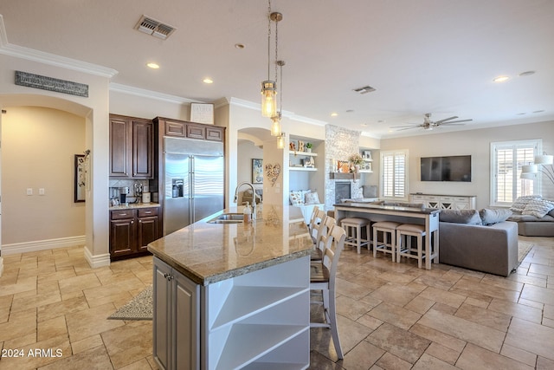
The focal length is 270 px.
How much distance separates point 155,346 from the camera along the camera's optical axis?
5.77ft

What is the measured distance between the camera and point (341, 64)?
3.76m

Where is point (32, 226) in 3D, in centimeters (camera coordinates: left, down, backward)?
(436, 74, -473)

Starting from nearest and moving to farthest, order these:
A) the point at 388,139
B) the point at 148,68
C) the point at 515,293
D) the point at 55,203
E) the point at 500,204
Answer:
1. the point at 515,293
2. the point at 148,68
3. the point at 55,203
4. the point at 500,204
5. the point at 388,139

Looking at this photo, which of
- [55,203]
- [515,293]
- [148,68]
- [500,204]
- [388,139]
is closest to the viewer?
[515,293]

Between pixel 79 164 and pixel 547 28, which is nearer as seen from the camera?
pixel 547 28

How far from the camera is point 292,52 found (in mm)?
3369

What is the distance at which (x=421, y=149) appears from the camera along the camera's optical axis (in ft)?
29.8

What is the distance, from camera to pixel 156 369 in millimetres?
1874

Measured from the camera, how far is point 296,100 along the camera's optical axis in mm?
5492

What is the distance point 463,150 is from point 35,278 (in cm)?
1035

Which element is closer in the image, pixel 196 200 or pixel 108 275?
pixel 108 275

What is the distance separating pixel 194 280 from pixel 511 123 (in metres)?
9.49

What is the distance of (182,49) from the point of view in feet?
11.0

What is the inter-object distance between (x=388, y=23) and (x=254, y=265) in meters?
2.81

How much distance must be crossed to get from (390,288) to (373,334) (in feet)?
3.51

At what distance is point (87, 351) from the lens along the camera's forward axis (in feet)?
6.79

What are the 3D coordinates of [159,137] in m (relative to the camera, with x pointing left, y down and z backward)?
(2.03, -0.83, -4.60)

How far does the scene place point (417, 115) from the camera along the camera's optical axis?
270 inches

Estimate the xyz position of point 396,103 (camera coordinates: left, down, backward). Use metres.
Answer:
(-2.56, -1.75, -5.70)

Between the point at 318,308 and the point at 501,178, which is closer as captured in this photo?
the point at 318,308

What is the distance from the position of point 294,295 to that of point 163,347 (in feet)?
2.90

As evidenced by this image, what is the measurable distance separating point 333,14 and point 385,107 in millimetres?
3905
